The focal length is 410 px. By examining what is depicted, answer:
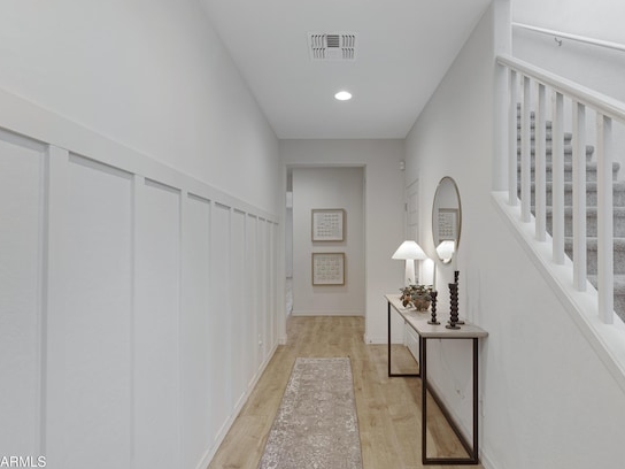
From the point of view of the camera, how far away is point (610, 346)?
3.95 ft

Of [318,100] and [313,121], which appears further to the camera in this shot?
[313,121]

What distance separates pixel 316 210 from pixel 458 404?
4812 mm

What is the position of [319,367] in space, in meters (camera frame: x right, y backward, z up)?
(0.08, -4.12, -1.34)

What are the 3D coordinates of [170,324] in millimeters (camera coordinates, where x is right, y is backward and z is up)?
(-604, -1785, -386)

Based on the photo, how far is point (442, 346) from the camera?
126 inches

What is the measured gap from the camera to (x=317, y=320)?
6685 millimetres

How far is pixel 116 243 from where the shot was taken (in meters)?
1.36

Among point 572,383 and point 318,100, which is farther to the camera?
point 318,100

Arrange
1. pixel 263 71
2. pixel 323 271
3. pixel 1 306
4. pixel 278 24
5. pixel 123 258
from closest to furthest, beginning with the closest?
pixel 1 306, pixel 123 258, pixel 278 24, pixel 263 71, pixel 323 271

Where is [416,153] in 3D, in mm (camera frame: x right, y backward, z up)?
(1116, -4350, 866)

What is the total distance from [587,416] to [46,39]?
76.1 inches

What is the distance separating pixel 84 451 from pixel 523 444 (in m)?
1.74

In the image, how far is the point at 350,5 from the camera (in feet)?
7.37

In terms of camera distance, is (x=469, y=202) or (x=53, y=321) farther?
(x=469, y=202)

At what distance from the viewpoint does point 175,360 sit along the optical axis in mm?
1824

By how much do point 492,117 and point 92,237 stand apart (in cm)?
198

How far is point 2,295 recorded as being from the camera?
0.90 m

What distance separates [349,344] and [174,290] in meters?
3.60

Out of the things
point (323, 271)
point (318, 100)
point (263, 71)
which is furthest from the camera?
point (323, 271)

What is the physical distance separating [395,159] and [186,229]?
3.71 metres

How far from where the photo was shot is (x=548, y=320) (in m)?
1.58

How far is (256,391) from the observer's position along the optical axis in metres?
3.45
